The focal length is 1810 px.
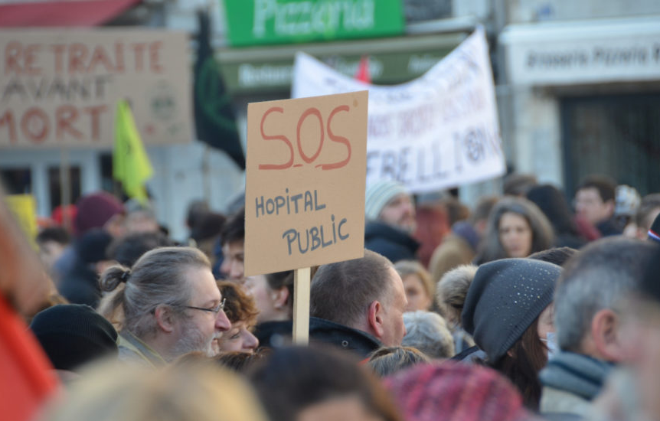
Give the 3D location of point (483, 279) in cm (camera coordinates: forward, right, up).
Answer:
(603, 51, -23)

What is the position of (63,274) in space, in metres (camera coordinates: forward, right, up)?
(12.43, -1.83, -0.44)

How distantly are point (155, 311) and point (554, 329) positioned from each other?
1674 mm

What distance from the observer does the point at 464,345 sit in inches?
349

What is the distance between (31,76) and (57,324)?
12.3 m

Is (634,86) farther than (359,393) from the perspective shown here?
Yes

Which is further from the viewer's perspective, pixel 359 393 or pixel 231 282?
pixel 231 282

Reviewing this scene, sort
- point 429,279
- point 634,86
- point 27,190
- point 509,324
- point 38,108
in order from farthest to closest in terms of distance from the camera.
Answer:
point 27,190, point 634,86, point 38,108, point 429,279, point 509,324

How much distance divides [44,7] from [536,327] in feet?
78.8

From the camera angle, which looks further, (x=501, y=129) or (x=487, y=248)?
(x=501, y=129)

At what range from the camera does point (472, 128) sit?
15332 mm

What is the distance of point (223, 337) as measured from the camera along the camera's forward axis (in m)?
7.13

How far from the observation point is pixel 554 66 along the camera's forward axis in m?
24.9

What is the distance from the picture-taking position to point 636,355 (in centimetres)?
285

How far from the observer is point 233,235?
30.3ft

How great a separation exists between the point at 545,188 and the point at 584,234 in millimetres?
502

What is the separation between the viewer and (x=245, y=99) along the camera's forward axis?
28145 mm

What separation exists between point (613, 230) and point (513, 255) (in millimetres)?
3143

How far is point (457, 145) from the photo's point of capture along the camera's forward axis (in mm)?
15184

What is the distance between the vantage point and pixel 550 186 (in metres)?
13.4

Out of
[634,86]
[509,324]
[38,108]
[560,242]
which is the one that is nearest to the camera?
[509,324]

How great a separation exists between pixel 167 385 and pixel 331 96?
13.7 ft

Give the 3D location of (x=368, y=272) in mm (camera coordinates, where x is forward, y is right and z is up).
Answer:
(6466, 138, -223)
